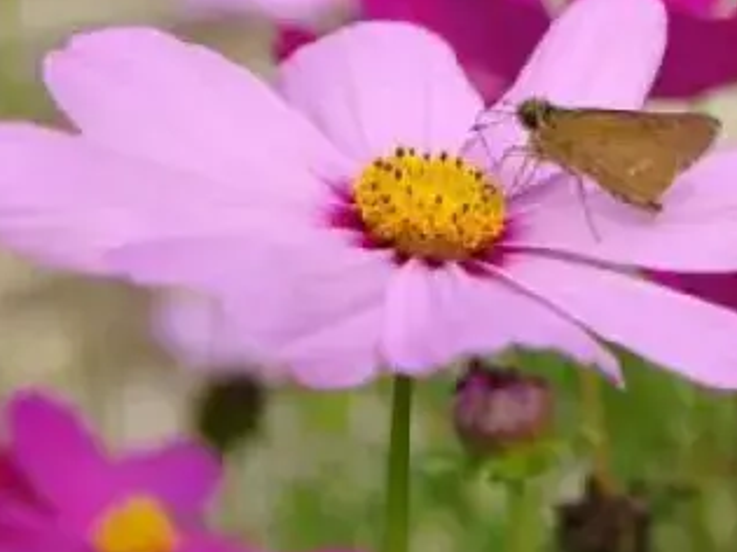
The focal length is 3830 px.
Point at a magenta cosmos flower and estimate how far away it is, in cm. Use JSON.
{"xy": [396, 204], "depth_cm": 33.0}
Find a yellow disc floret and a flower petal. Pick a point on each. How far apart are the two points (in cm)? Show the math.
Yellow disc floret: pixel (429, 207), depth ~ 33.0 cm
Flower petal: pixel (707, 216), depth ~ 32.9 cm
Offset in the image plane ~ 2.4 cm
Depth offset = 33.0 - 32.9 = 0.1 cm
Total distance = sqrt(offset in the image plane**2 + depth offset**2) = sqrt(2.4**2 + 0.1**2) = 2.4 cm
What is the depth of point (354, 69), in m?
0.35
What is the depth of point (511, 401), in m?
0.37
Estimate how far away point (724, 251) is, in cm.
32.2
